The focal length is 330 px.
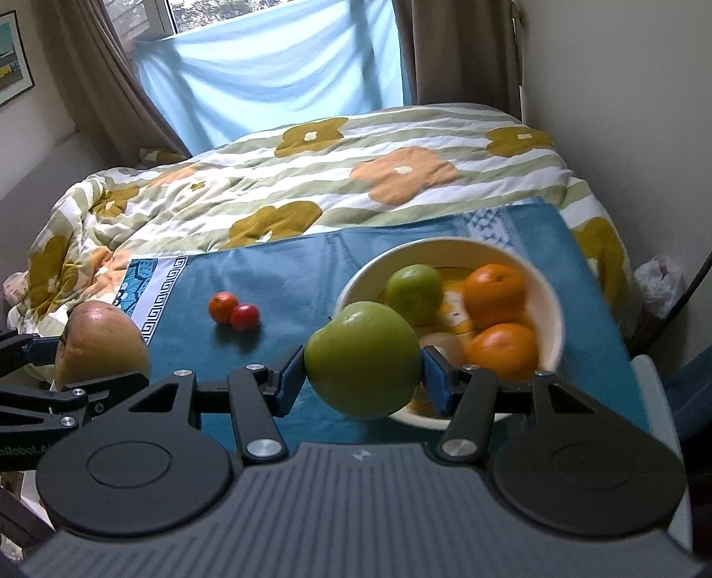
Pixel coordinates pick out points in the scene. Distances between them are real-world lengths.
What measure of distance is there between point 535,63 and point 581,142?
0.406m

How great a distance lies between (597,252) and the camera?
0.520 m

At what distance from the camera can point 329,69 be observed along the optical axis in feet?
4.386

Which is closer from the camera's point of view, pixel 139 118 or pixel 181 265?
pixel 181 265

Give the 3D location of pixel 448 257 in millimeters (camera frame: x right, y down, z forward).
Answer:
(92, -17, 337)

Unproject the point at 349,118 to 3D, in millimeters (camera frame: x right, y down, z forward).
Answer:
(-39, -579, 1151)

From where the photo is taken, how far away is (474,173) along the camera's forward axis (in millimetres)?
814

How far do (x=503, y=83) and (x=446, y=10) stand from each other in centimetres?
41.4

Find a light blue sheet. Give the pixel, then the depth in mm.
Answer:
(276,76), 1336 mm

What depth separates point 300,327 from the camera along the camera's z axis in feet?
1.085

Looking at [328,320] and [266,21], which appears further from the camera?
[266,21]

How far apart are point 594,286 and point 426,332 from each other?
0.188 metres

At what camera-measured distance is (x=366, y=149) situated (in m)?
0.992

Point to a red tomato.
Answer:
(245, 317)

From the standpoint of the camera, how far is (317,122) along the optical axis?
1.184m

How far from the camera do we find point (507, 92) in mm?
1201

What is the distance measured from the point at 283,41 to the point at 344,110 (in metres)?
0.465

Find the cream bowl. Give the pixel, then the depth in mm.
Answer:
[356, 285], 315 mm

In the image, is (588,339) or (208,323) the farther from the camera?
(208,323)

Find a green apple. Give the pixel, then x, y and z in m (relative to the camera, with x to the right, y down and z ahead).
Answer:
[414, 287], at (0.046, 0.012, 0.276)

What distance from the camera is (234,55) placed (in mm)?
1238
